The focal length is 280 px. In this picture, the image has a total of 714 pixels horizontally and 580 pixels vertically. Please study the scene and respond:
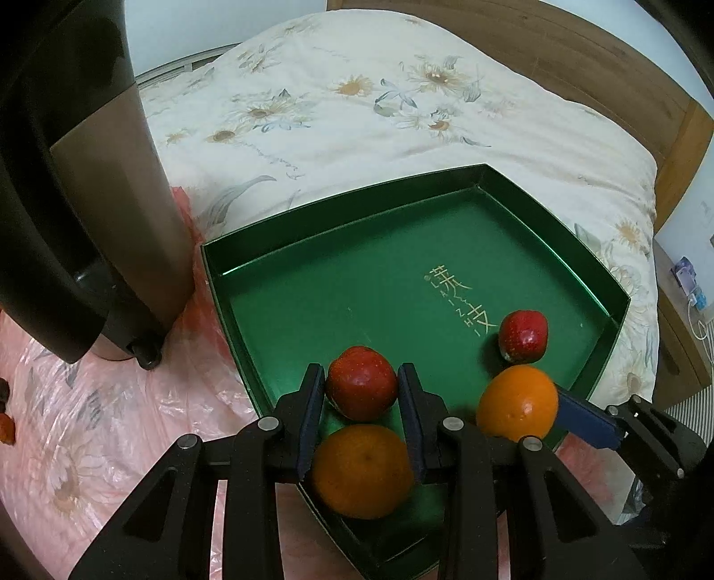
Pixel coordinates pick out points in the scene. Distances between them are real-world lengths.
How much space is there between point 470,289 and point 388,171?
0.512 ft

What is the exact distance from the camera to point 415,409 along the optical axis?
86 mm

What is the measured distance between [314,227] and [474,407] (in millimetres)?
168

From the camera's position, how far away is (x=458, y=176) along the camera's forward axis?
0.252 meters

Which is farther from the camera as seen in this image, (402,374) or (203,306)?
(203,306)

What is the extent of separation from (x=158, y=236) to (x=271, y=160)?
0.546 ft

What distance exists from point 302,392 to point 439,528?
0.105m

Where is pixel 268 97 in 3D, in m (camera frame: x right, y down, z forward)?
(-0.174, -0.395, 0.400)

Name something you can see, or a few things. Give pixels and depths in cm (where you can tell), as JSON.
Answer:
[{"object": "loose orange", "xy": [362, 471], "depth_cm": 8.9}, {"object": "tall black-and-bronze kettle", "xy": [89, 201]}, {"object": "red apple", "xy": [362, 384], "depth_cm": 10.8}, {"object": "green tray", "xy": [446, 196], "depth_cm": 25.8}]

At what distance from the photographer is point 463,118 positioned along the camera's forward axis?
0.381 meters

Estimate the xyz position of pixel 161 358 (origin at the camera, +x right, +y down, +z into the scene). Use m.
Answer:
(-0.131, 0.038, 0.145)

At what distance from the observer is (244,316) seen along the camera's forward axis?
16.5cm

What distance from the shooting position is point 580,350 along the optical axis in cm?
16.6

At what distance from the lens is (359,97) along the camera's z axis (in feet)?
1.306

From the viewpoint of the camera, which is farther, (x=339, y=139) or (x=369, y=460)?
(x=339, y=139)

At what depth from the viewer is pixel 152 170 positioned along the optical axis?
12.1cm

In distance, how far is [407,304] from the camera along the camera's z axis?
0.179m

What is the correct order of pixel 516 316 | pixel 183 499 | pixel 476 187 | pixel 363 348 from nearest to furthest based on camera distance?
1. pixel 183 499
2. pixel 363 348
3. pixel 516 316
4. pixel 476 187
